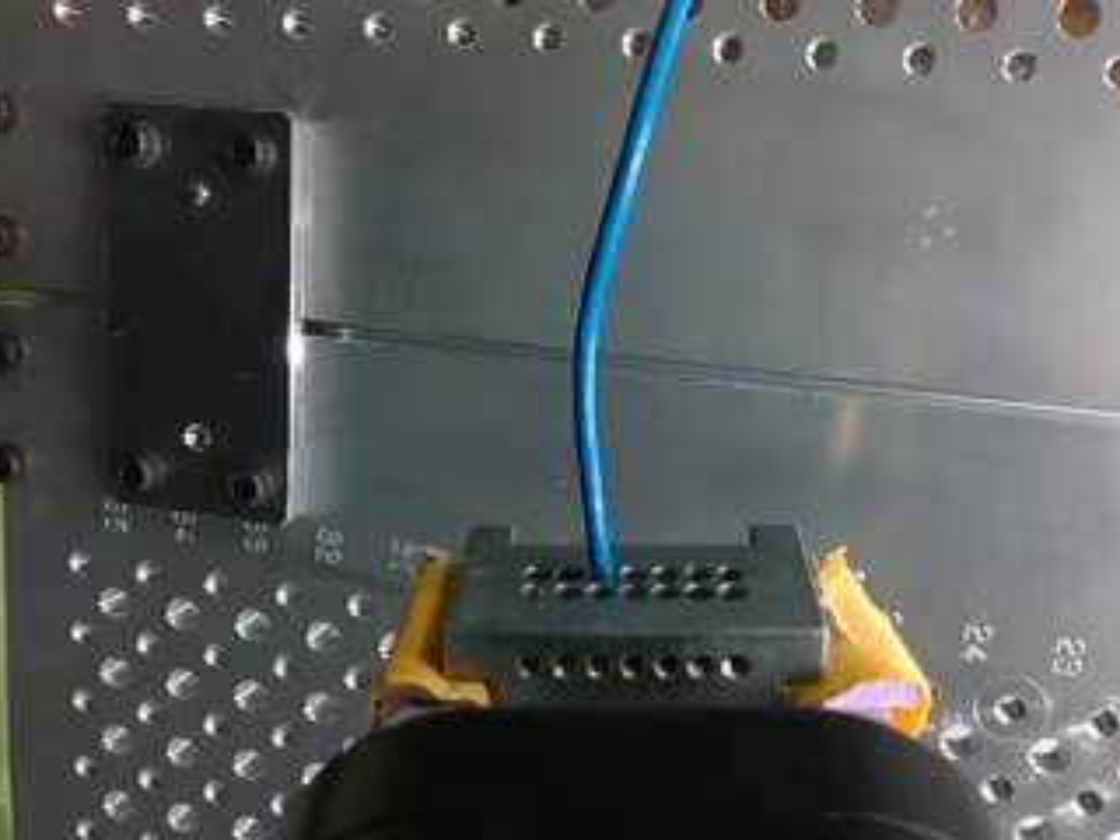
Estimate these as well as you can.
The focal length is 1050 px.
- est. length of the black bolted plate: 9.8 cm
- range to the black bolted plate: 25.9 cm
